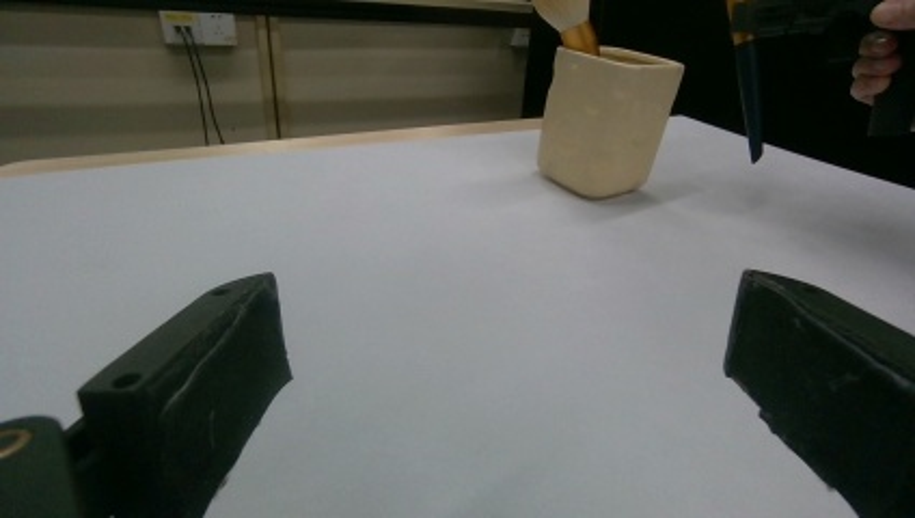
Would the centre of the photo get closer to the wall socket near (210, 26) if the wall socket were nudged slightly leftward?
No.

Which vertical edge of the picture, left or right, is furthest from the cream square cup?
Left.

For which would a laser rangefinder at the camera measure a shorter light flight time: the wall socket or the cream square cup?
The cream square cup.

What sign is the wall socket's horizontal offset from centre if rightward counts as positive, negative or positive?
Negative.

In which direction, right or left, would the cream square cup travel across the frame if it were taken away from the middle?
Right.

